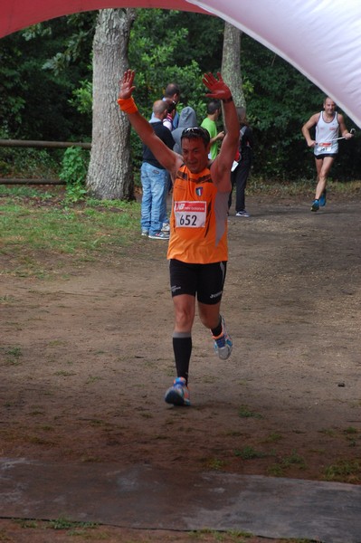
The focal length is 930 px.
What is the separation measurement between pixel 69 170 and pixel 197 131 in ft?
46.8

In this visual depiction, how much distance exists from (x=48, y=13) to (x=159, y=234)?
24.4ft

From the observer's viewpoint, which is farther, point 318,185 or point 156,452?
point 318,185

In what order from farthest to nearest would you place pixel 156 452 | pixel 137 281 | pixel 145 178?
pixel 145 178 > pixel 137 281 > pixel 156 452

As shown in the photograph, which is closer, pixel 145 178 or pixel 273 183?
pixel 145 178

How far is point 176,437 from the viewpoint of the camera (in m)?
6.22

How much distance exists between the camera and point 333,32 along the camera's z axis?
4.69 meters

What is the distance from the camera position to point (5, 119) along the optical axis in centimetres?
2952

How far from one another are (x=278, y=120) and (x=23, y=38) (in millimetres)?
9142

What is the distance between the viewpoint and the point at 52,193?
21266mm

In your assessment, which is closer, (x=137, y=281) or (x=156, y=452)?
(x=156, y=452)

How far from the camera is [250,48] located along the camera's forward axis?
3350 cm

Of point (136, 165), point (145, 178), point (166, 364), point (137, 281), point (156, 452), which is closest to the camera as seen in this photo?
point (156, 452)

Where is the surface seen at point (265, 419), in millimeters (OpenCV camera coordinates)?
(615, 1070, 6719)

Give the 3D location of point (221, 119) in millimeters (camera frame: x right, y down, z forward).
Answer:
(1375, -5148, 31359)

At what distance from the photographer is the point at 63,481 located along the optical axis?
527 centimetres

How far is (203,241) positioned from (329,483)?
2.22 metres

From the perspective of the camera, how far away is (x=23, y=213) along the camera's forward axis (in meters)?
17.0

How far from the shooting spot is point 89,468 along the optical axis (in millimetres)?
5539

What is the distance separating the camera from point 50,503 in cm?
497

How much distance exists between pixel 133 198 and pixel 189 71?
974 centimetres

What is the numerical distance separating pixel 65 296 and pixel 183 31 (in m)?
18.2

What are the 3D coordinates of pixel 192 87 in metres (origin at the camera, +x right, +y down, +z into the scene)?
(0.36, -5.64, 28.42)
